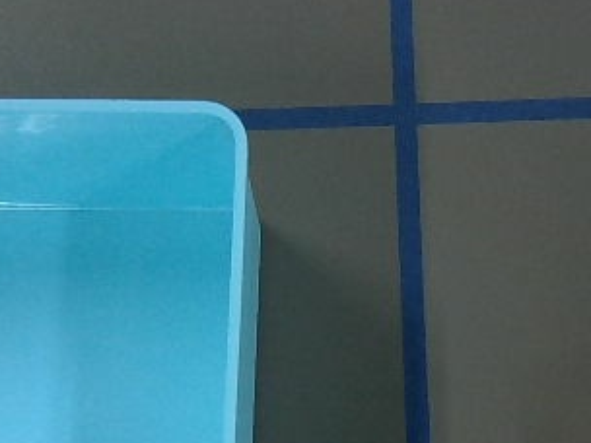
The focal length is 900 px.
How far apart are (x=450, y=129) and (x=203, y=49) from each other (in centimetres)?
11.8

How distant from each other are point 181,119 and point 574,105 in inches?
7.37

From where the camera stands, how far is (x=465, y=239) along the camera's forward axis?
15.40 inches

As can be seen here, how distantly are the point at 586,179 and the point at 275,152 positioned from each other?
139 millimetres

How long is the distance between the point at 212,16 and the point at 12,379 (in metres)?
0.184

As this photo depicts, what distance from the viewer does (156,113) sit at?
0.309 m

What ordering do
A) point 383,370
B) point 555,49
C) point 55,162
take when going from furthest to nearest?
1. point 555,49
2. point 383,370
3. point 55,162

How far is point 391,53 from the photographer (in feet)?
1.361

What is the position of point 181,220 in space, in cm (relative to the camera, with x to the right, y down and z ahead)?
(-4.9, 0.0, 39.8)

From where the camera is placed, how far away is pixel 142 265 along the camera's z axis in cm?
39.3

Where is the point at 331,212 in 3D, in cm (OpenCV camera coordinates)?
(1.6, -0.4, 39.9)

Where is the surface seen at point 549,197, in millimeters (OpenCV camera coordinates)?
(112, -11, 392)

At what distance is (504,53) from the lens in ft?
1.346

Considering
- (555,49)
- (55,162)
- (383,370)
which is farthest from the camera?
(555,49)

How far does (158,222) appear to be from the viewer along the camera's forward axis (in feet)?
1.307

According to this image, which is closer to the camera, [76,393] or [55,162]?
[55,162]

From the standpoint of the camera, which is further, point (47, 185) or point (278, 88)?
point (278, 88)

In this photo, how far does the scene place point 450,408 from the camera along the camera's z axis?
1.226 feet

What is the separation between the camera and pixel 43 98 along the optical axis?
421mm

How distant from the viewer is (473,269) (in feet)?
1.272

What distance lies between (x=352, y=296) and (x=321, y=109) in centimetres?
8.7

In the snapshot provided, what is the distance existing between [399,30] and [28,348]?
21.5 centimetres

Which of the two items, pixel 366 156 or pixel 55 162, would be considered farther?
pixel 366 156
